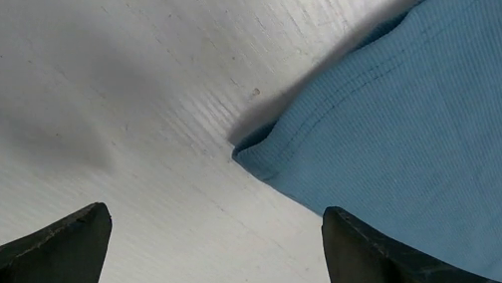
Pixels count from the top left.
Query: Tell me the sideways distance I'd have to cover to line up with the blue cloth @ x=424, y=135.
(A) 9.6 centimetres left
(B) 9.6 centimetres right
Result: B
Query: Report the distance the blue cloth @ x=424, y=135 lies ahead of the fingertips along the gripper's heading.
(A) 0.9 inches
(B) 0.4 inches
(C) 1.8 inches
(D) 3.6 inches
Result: C
